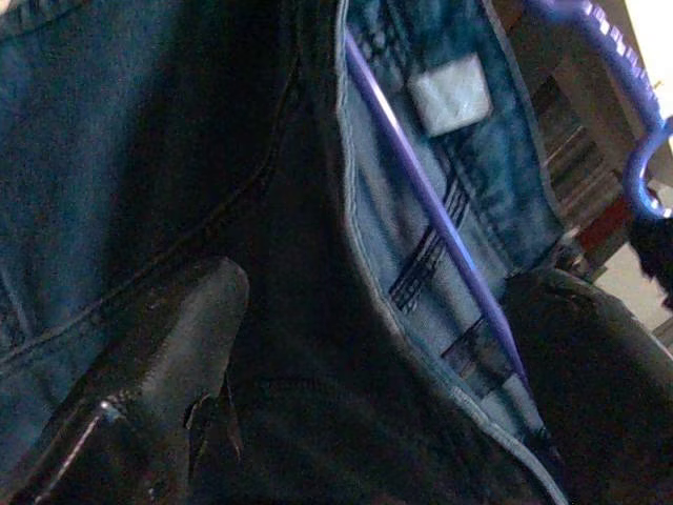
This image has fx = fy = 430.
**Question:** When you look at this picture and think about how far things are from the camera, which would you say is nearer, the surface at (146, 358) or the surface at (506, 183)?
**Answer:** the surface at (146, 358)

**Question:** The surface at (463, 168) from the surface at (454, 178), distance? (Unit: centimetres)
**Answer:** 0.5 cm

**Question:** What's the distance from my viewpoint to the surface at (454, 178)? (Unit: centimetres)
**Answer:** 18.3 cm

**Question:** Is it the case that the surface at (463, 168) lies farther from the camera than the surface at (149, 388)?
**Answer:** yes

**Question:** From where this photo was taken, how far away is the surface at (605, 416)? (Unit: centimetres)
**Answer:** 6.6 cm

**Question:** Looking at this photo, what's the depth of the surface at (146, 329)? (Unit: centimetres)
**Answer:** 6.9 cm

